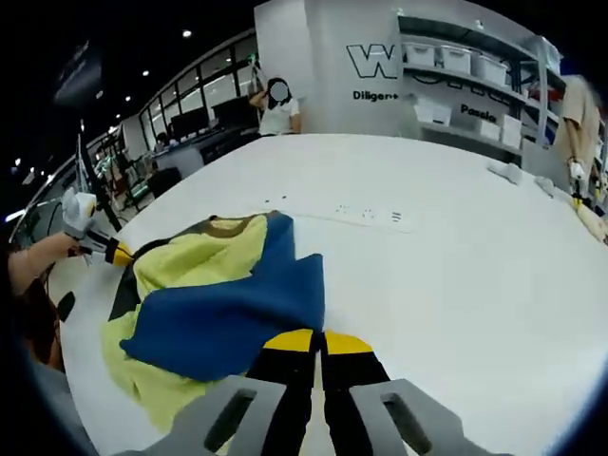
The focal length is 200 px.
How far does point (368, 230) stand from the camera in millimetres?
270

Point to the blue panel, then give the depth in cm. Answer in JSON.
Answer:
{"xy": [227, 313], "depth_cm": 13.8}

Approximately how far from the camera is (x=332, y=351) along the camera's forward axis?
0.274 feet

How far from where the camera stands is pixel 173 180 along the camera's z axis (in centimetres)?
191.9

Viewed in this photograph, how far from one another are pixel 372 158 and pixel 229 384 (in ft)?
1.82

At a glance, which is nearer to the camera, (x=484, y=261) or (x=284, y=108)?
(x=484, y=261)

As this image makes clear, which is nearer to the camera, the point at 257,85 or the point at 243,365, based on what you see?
the point at 243,365

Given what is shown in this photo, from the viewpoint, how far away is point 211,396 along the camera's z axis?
0.04 m

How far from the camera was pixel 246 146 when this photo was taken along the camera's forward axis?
822 mm

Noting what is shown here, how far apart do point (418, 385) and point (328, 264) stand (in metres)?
0.16

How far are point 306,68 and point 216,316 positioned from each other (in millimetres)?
2449

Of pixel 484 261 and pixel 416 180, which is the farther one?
pixel 416 180

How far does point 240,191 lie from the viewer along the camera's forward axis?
0.42m

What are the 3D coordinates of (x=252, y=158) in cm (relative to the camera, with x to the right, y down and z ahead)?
(-21.7, -27.8, 63.2)

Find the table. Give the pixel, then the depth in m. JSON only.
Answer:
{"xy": [456, 275], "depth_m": 0.190}

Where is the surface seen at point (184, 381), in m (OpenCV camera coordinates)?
(-0.109, 0.120, 0.109)

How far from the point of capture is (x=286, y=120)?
171.4 cm

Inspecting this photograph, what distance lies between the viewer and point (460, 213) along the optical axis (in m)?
0.28

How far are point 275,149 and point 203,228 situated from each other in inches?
19.87
